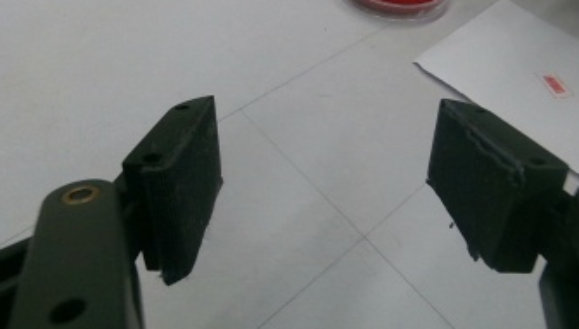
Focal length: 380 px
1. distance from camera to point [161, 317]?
0.14 m.
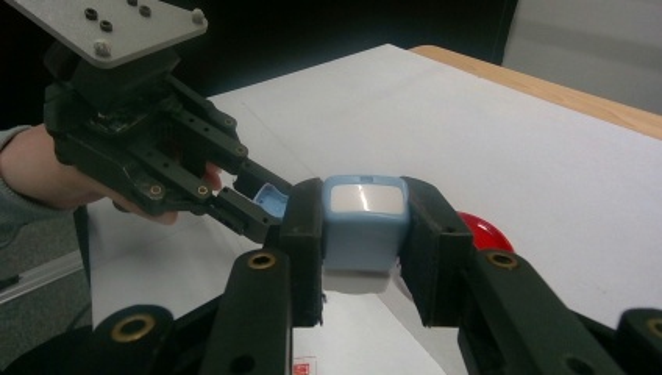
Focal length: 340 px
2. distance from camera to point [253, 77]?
0.69 m.
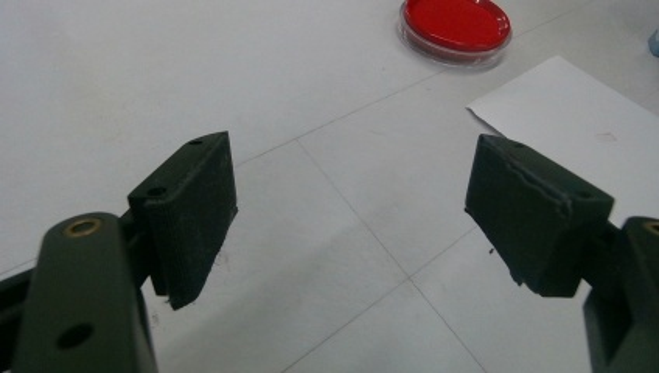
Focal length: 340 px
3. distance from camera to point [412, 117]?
0.20 m.
